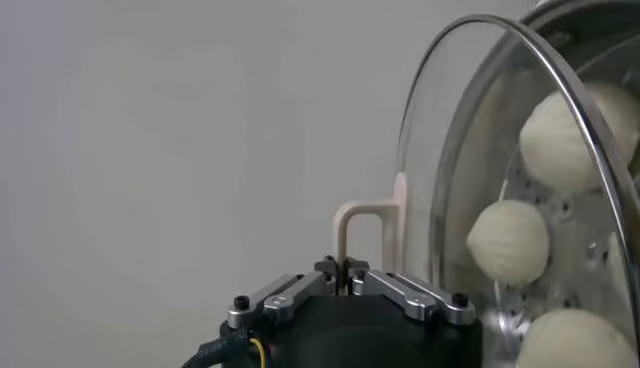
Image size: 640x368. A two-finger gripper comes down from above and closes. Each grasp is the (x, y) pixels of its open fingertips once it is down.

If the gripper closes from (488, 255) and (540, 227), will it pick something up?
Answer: Yes

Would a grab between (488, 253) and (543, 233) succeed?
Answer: Yes

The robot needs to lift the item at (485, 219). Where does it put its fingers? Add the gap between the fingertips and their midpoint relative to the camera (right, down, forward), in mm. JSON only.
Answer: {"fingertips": [[501, 197], [511, 292]], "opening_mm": 88, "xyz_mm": [169, 52, 301]}

